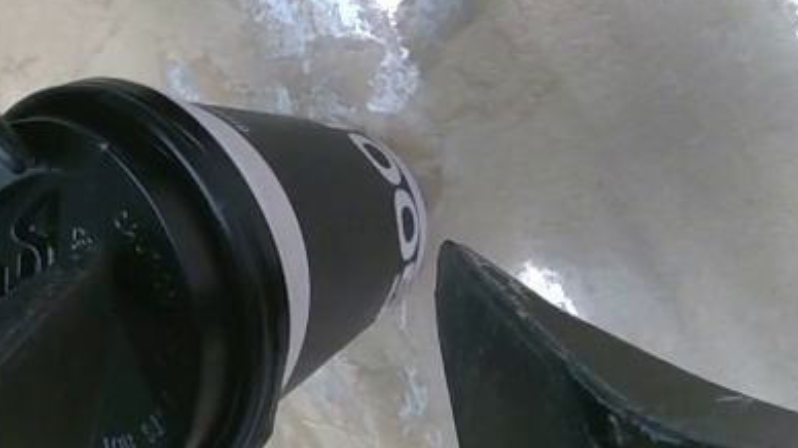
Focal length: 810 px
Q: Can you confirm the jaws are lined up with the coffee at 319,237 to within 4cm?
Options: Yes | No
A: Yes
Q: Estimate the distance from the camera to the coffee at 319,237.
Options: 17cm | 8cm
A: 17cm
